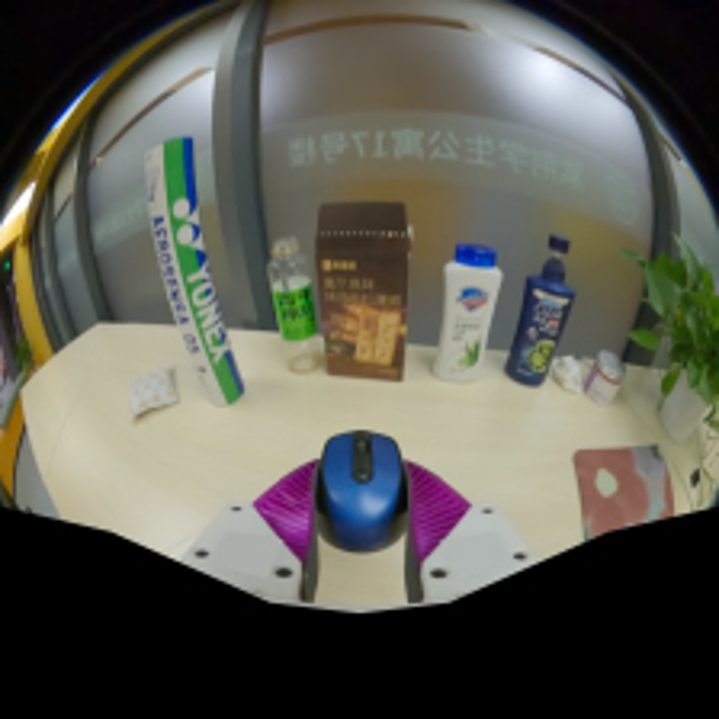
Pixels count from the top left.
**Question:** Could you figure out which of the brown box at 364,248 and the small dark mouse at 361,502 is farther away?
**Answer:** The brown box.

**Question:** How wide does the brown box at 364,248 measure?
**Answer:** 0.113 m.

